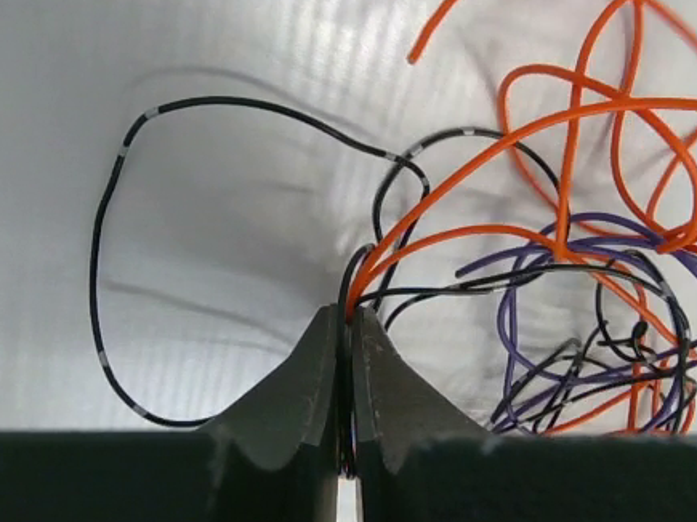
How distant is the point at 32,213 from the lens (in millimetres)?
122

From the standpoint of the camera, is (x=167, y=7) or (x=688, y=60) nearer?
(x=167, y=7)

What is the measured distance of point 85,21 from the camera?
109mm

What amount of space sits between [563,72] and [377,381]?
8.4 centimetres

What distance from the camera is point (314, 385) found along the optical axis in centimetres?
9.3

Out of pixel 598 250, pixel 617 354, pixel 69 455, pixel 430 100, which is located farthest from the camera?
pixel 617 354

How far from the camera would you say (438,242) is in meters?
0.151

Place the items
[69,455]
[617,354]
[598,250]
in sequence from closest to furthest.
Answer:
1. [69,455]
2. [598,250]
3. [617,354]

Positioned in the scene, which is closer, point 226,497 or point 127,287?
point 226,497

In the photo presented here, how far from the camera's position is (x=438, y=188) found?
0.137 meters

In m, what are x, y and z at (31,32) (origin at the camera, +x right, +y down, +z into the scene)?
(-0.057, -0.040, 0.108)

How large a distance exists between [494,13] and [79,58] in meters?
0.083

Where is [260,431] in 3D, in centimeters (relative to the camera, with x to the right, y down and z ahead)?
(-1.1, 2.1, 7.6)

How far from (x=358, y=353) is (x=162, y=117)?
59 mm

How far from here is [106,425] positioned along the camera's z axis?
0.149 m

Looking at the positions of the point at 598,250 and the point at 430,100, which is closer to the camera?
the point at 430,100

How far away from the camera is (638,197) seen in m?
0.162

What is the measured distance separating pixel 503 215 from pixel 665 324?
0.068m

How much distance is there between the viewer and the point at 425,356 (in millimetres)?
167

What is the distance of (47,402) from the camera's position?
14.2 centimetres

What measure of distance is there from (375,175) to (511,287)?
2.01 inches

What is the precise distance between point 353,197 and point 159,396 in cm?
6.7

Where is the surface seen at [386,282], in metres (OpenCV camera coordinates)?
(0.008, 0.005, 0.150)
